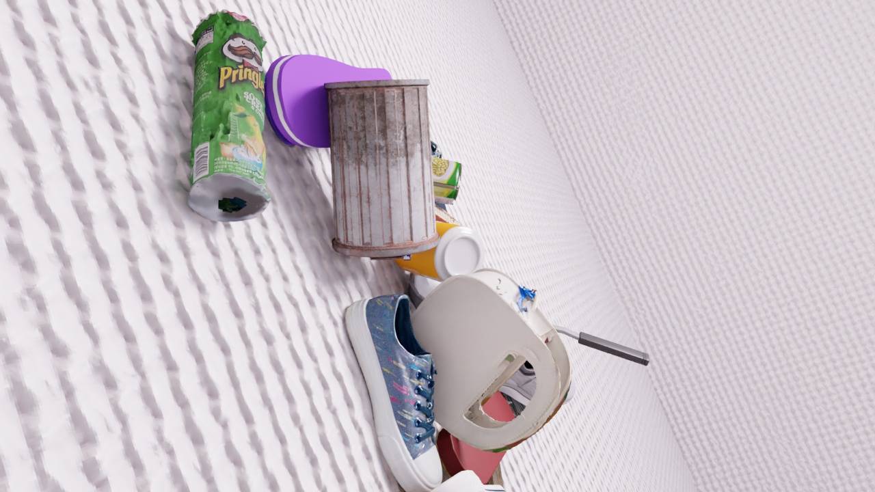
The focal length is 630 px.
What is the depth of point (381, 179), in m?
0.682
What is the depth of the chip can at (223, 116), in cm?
61.9
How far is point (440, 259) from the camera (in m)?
0.819
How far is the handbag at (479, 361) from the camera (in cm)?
76.2
